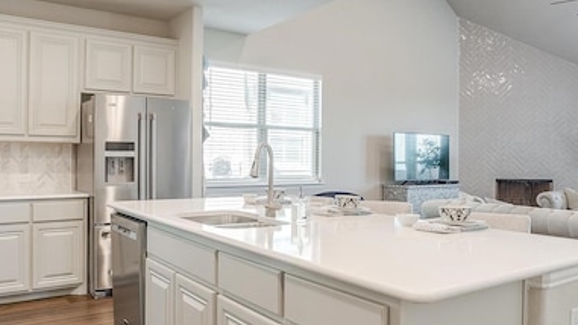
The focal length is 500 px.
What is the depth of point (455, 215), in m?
2.20
